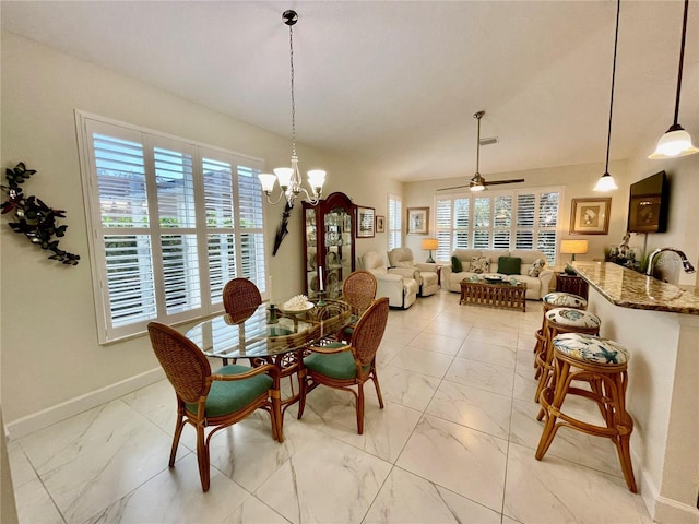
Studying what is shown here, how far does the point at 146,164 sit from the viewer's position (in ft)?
8.09

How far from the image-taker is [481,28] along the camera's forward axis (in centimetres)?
222

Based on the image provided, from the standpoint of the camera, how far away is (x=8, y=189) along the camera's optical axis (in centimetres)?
183

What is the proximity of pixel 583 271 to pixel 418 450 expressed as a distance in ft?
6.46

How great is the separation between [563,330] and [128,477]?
310 centimetres

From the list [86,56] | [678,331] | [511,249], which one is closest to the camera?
[678,331]

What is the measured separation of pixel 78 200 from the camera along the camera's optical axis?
7.00 ft

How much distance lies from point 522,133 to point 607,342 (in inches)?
150

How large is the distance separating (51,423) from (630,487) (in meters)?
3.75

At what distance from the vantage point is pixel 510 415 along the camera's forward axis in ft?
7.06

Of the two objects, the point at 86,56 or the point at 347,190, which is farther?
the point at 347,190

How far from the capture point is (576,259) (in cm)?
563

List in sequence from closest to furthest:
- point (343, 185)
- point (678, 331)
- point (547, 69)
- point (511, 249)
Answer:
point (678, 331)
point (547, 69)
point (343, 185)
point (511, 249)

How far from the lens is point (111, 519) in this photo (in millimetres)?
1410

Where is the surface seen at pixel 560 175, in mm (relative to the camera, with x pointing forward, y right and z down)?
(5785, 4327, -1778)

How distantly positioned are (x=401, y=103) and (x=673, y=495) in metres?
3.64

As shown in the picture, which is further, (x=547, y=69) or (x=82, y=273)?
(x=547, y=69)

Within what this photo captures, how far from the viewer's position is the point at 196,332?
2.12 meters

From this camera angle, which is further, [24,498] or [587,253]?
[587,253]

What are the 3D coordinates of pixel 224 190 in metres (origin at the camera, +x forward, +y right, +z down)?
(3.10, -1.37, -0.78)

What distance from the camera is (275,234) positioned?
3.71 m

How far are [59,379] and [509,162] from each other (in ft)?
23.3

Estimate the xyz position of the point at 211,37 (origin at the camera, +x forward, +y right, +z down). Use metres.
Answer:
(2.04, -1.00, -1.62)
